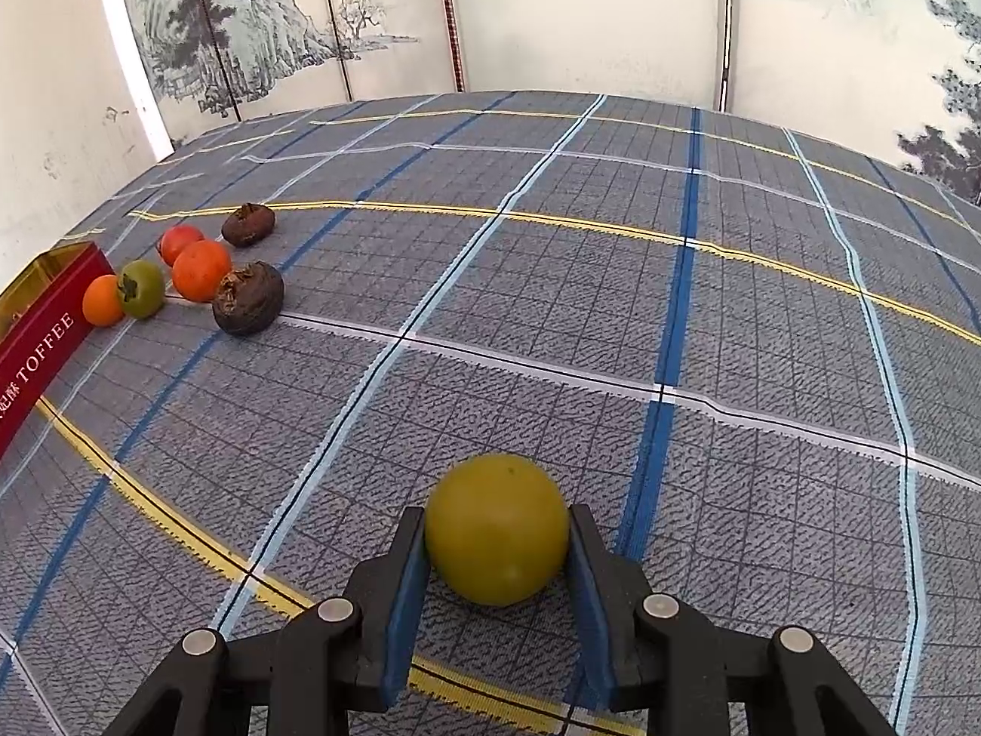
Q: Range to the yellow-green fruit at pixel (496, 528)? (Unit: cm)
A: 9.5
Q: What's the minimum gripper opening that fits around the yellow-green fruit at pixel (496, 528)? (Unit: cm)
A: 3.2
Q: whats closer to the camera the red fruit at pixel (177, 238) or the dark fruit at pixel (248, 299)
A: dark fruit
